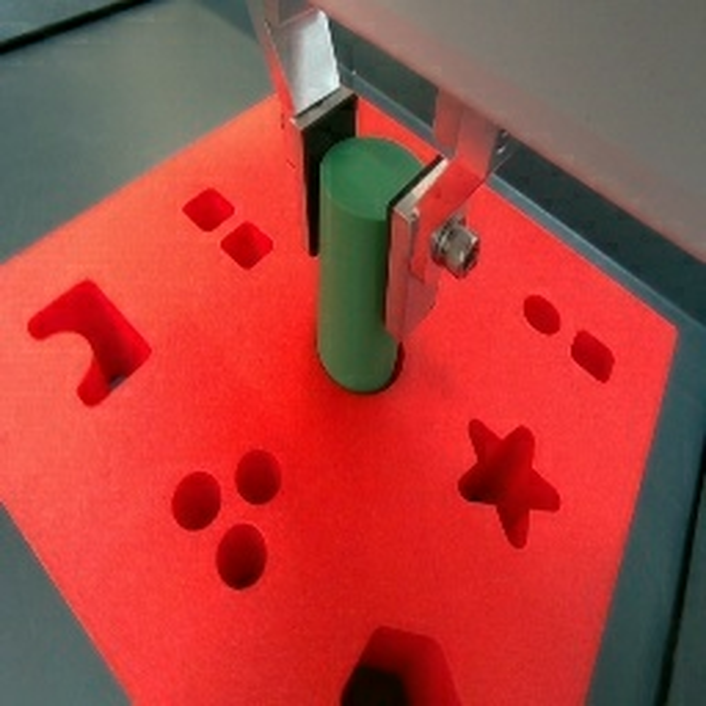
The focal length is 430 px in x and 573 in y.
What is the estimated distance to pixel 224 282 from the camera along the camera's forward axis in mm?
179

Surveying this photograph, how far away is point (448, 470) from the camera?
15.4cm

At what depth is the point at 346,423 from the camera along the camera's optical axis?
0.157 meters

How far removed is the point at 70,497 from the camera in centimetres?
13.1

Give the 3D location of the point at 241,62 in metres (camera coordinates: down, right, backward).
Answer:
(-0.183, -0.087, -0.359)

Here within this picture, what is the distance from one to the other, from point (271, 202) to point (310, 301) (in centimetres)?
5.0

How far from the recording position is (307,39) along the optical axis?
122mm

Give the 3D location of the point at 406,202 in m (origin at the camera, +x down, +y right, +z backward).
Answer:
(-0.029, 0.016, -0.112)

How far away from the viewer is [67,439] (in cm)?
13.9

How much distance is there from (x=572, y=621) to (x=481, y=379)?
0.071m

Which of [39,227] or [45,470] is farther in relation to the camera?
[39,227]

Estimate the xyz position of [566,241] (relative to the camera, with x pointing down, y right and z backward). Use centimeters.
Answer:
(-5.9, 15.6, -30.1)

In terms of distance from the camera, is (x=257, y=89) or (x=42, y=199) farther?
(x=257, y=89)

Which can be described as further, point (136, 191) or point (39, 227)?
point (39, 227)

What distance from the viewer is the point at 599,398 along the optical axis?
17.9 centimetres

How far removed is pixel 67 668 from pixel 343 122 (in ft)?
0.563

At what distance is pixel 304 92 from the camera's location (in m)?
0.125

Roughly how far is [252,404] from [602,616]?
5.03 inches

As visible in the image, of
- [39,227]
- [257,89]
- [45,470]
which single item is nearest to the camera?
[45,470]

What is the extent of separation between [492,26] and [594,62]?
0.016 meters

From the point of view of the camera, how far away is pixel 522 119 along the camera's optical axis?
69mm

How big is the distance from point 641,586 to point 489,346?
111 mm

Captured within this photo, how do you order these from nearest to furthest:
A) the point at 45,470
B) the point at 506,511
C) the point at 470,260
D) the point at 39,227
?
the point at 470,260
the point at 45,470
the point at 506,511
the point at 39,227
